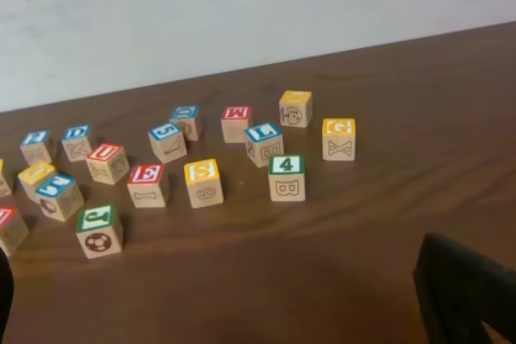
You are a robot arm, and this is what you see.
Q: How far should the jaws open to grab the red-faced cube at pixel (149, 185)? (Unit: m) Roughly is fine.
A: 0.04 m.
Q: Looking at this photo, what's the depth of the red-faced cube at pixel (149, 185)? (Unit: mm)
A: 363 mm.
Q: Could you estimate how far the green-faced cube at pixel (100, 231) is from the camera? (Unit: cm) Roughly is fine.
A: 32 cm.
